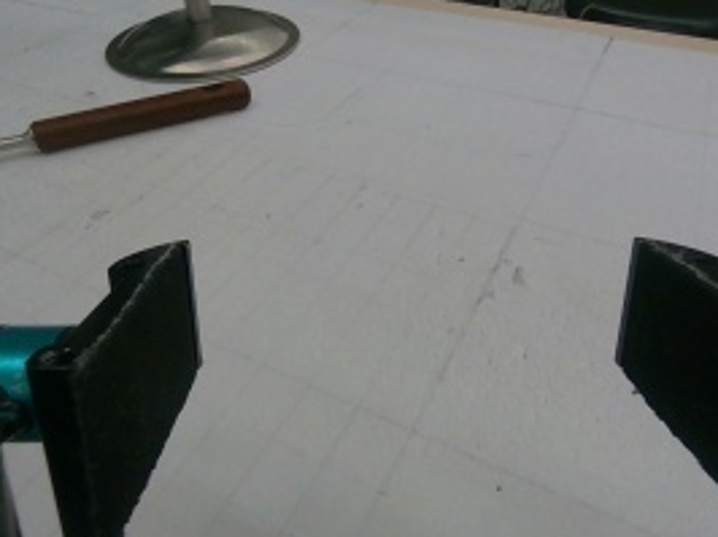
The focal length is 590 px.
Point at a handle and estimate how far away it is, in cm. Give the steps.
Location: (79, 128)
Endpoints: (32, 139), (248, 90)
Size in the image = √((248 - 32)² + (139 - 90)²) = 221 px
Actual size ≈ 12.6 cm
Distance = focal length · actual size / size in the image = 590 · 12.6 / 221 = 33.6 cm
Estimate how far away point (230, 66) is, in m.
0.411
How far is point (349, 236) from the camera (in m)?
0.270
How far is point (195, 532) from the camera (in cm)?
16.8
